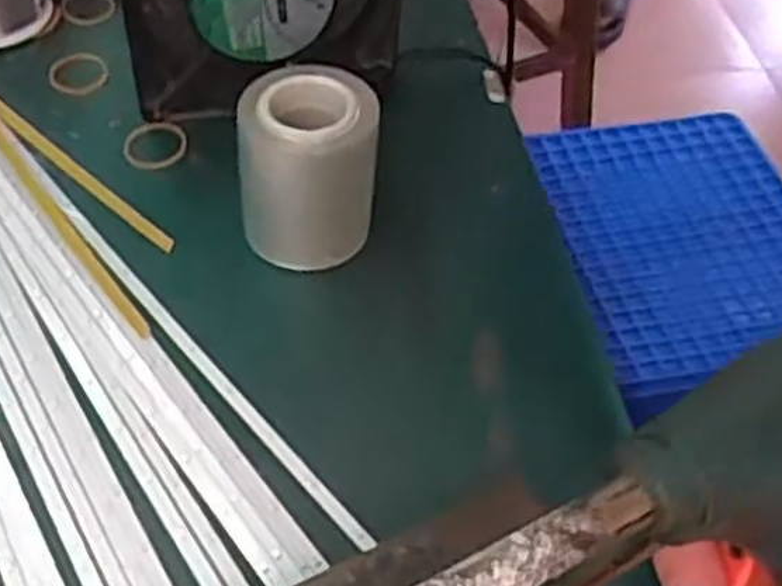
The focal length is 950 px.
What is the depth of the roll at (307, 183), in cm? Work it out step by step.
Opposite edges: (307, 65), (309, 275)
Physical size: about 8.4 cm
Size in pixels = sqrt((309 - 307)^2 + (275 - 65)^2) = 210 px
Depth = focal length * physical size / size in pixels = 950 * 8.4 / 210 = 38.0 cm
